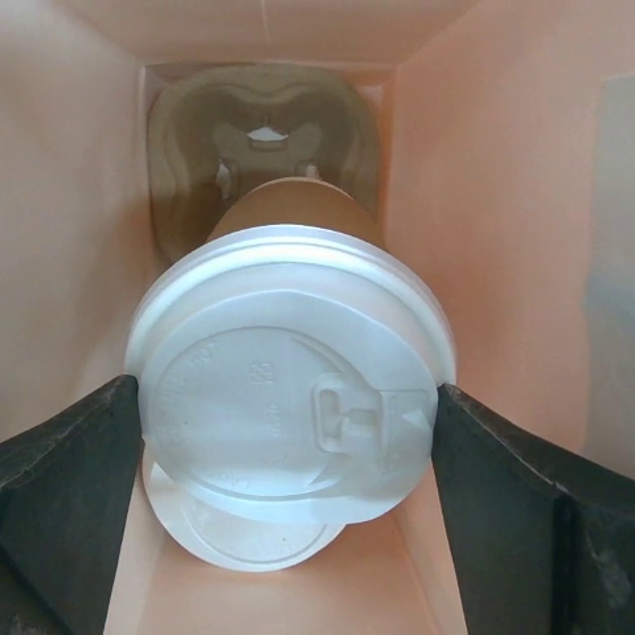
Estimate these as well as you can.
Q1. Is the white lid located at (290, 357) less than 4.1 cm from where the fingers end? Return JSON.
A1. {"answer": true}

